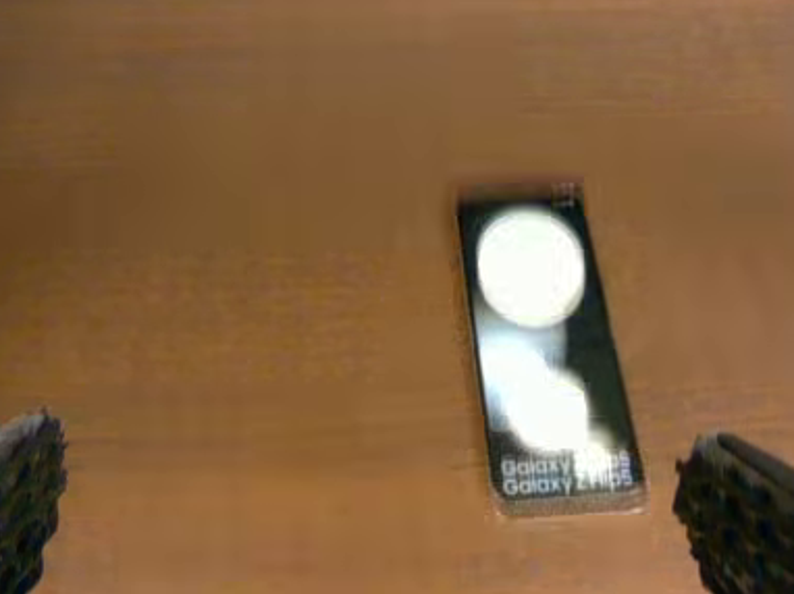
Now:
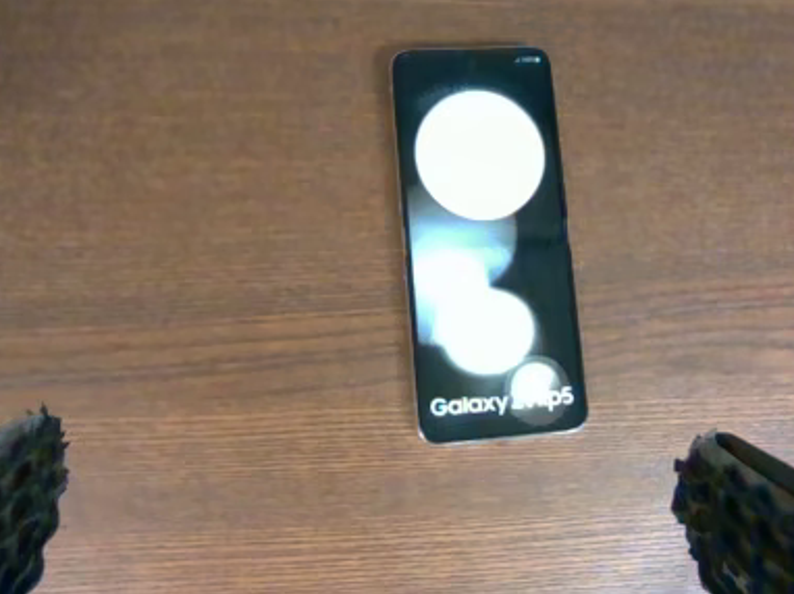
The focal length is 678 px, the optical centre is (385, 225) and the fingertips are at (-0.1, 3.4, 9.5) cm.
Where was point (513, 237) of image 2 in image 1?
[565, 335]
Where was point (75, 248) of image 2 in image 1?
[209, 359]
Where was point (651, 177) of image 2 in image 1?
[682, 285]
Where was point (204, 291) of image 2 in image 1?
[309, 389]
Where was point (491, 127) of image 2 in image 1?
[539, 244]
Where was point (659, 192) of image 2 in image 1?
[691, 298]
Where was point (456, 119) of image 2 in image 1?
[509, 241]
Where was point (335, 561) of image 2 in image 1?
out of view
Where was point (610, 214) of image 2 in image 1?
[648, 317]
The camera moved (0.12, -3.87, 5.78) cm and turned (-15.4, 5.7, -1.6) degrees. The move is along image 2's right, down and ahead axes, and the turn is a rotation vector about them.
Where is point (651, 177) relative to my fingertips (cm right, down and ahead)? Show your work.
Match in image 1: (682, 285)
Lens distortion: small
Without the rotation = (682, 285) rotated by (15.4, -5.7, 1.6) degrees = (608, 110)
Parallax in y = 110 − 177 = -67 px
Pixels from centre = 110 − 225 = -115 px
Depth = (focal length × move down − pixels from centre × move ahead) ÷ parallax = (678 × (-3.87) − (-115) × 5.78) ÷ (-67) = (-2623.86 − (-664.7)) ÷ (-67) = -1959.16 ÷ (-67) = 29.2 cm
Right of the camera = (x − centre x) × depth ÷ focal length = (651 − 385) × 29.2 ÷ 678 = 11.5 cm
Down from the camera = (y − centre y) × depth ÷ focal length = (177 − 225) × 29.2 ÷ 678 = -2.1 cm
Offset = (right, down, depth) − fingertips = (11.5, -2.1, 29.2) − (-0.1, 3.4, 9.5) = (11.6, -5.5, 19.7) cm
If I closed now, would that point be between the fingertips? no
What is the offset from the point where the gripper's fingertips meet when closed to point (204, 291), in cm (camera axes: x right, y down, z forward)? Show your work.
Match in image 1: (309, 389)
Lens distortion: small
Without the rotation = (309, 389) rotated by (15.4, -5.7, 1.6) degrees = (240, 202)
Parallax in y = 202 − 291 = -89 px
Pixels from centre = 202 − 225 = -23 px
Depth = (focal length × move down − pixels from centre × move ahead) ÷ parallax = (678 × (-3.87) − (-23) × 5.78) ÷ (-89) = (-2623.86 − (-132.94)) ÷ (-89) = -2490.92 ÷ (-89) = 28.0 cm
Right of the camera = (x − centre x) × depth ÷ focal length = (204 − 385) × 28.0 ÷ 678 = -7.5 cm
Down from the camera = (y − centre y) × depth ÷ focal length = (291 − 225) × 28.0 ÷ 678 = 2.7 cm
Offset = (right, down, depth) − fingertips = (-7.5, 2.7, 28.0) − (-0.1, 3.4, 9.5) = (-7.4, -0.7, 18.5) cm
If I closed now, would that point be between the fingertips? no
